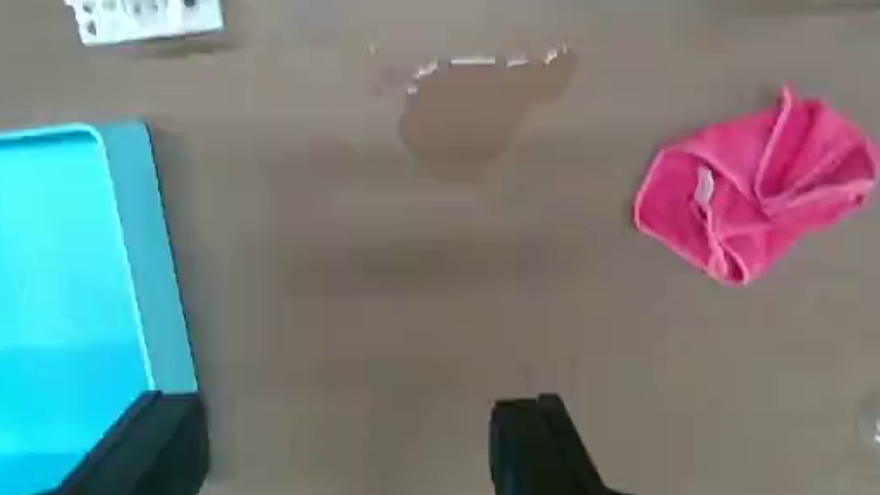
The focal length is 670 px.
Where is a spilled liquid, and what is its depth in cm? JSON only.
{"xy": [480, 103], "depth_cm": 53.3}
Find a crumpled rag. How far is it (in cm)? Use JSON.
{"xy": [753, 183], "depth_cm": 52.9}
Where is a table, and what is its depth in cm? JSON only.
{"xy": [358, 277], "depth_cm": 57.1}
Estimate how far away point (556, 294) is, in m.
0.572
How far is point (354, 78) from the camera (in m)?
0.529
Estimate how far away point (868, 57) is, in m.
0.519
